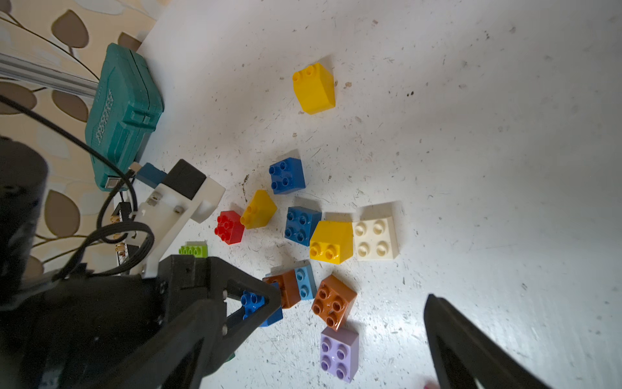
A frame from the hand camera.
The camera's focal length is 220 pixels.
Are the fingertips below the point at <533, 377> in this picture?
no
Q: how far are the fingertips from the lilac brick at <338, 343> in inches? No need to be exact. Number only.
5
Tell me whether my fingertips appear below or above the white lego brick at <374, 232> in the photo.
below
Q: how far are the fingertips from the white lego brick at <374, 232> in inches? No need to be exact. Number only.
4
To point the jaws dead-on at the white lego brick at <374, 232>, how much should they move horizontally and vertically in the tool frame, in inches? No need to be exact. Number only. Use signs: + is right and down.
[2, 1]
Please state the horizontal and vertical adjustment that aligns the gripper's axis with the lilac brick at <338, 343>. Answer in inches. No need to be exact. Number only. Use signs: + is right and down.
[1, 5]
